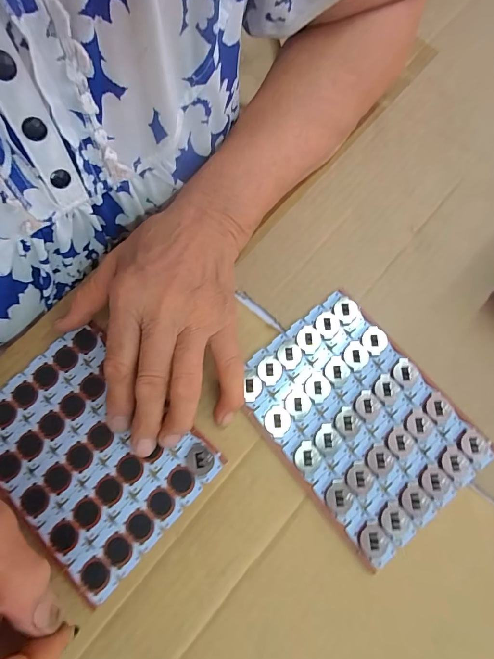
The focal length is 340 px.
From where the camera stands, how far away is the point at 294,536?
0.214m

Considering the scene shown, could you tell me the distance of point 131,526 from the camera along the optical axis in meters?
0.210

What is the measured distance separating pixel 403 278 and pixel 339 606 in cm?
22.6

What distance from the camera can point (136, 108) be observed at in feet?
0.643

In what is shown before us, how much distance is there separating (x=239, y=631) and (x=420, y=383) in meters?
0.194

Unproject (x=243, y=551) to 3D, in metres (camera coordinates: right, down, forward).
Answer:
(-0.003, 0.139, 0.211)

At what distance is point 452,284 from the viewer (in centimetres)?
26.8

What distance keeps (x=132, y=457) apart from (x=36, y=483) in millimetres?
63

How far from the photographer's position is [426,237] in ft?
0.915

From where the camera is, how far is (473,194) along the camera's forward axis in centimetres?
29.2

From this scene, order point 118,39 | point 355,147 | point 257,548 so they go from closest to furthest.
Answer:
point 118,39
point 257,548
point 355,147

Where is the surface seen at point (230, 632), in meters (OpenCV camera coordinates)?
(-0.010, 0.180, 0.198)

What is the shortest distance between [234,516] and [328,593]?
0.236 feet

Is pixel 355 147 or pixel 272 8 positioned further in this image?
pixel 355 147

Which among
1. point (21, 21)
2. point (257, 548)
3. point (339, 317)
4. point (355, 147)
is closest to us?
point (21, 21)

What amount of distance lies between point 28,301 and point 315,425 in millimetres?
228

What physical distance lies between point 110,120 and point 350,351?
209 mm

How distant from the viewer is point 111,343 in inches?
7.94

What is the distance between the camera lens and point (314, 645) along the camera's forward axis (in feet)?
0.655

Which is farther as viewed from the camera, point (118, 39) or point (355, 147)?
point (355, 147)

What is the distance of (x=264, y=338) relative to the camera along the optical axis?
25.4 centimetres

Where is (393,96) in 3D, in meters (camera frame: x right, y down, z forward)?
(0.133, -0.213, 0.326)

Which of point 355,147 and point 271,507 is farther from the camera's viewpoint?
point 355,147
